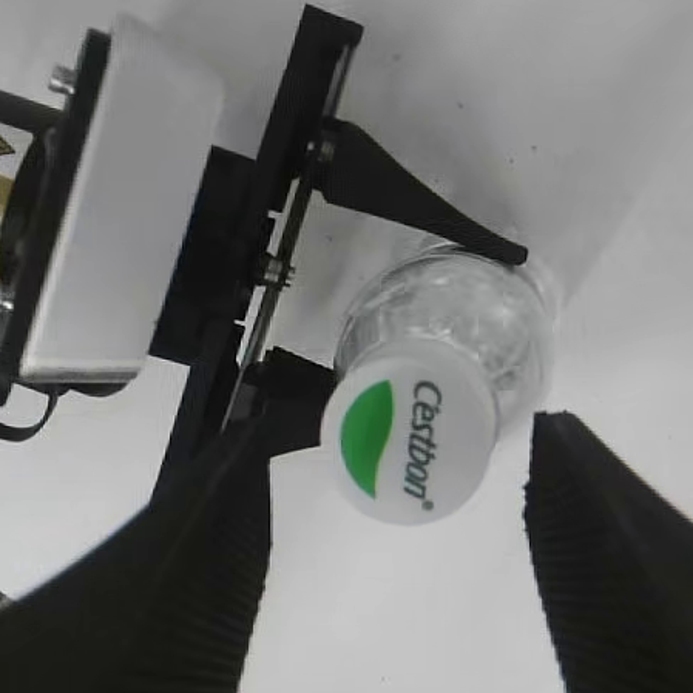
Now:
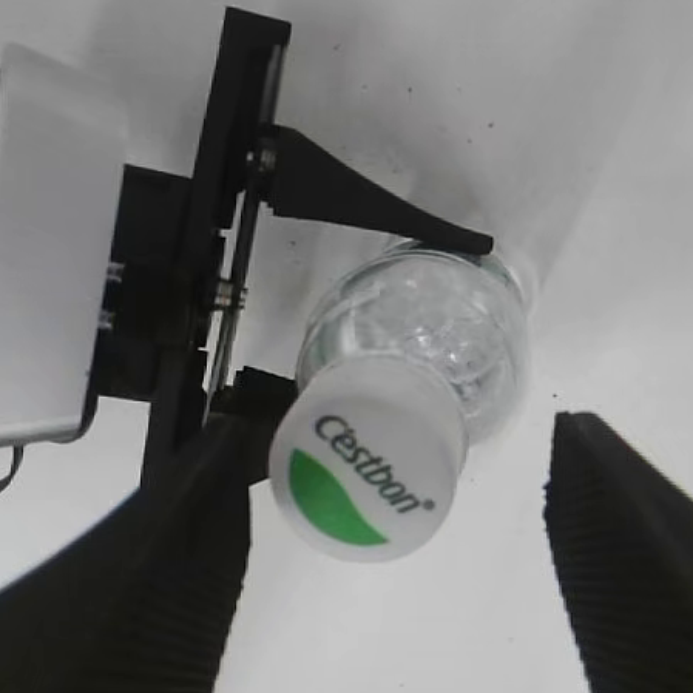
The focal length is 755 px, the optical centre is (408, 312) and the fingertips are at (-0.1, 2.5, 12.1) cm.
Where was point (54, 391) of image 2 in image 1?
[123, 335]
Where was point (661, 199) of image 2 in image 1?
[688, 234]
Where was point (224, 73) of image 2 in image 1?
[296, 66]
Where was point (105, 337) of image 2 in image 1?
[171, 293]
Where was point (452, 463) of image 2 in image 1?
[485, 449]
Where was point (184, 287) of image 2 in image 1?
[238, 259]
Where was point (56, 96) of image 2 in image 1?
[162, 65]
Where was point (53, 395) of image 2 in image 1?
[122, 339]
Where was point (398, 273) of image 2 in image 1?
[437, 271]
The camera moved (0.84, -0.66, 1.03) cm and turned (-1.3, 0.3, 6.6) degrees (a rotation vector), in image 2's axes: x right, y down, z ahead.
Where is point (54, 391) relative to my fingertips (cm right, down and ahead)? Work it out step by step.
Match in image 1: (123, 335)
Lens distortion: small
Corrected for the turn = (123, 335) rotated by (1.3, -0.3, -6.6) degrees = (122, 351)
Parallax in x = 122 − 54 = 68 px
Pixels from centre = 122 − 408 = -286 px
Depth = (focal length × move right − pixels from centre × move ahead) / parallax = (755 × 0.84 − (-286) × 1.03) / 68 = (634.2 − (-294.58)) / 68 = 928.78 / 68 = 13.7 cm
Right of the camera = (x − centre x) × depth / focal length = (54 − 408) × 13.7 / 755 = -6.4 cm
Down from the camera = (y − centre y) × depth / focal length = (391 − 312) × 13.7 / 755 = 1.4 cm
From the fingertips = (right, down, depth) − fingertips = (-6.4, 1.4, 13.7) − (-0.1, 2.5, 12.1) = (-6.3, -1.1, 1.6) cm
Would closing now pinch that exact spot? no
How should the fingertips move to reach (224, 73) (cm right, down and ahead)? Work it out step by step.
Match in image 1: (296, 66)
Lens distortion: small
Corrected for the turn = (296, 66) rotated by (1.3, -0.3, -6.6) degrees = (262, 62)
Parallax in x = 262 − 224 = 38 px
Pixels from centre = 262 − 408 = -146 px
Depth = (focal length × move right − pixels from centre × move ahead) / parallax = (755 × 0.84 − (-146) × 1.03) / 38 = (634.2 − (-150.38)) / 38 = 784.58 / 38 = 20.6 cm
Right of the camera = (x − centre x) × depth / focal length = (224 − 408) × 20.6 / 755 = -5.0 cm
Down from the camera = (y − centre y) × depth / focal length = (73 − 312) × 20.6 / 755 = -6.5 cm
From the fingertips = (right, down, depth) − fingertips = (-5.0, -6.5, 20.6) − (-0.1, 2.5, 12.1) = (-4.9, -9.0, 8.5) cm
Would closing now pinch that exact spot? no
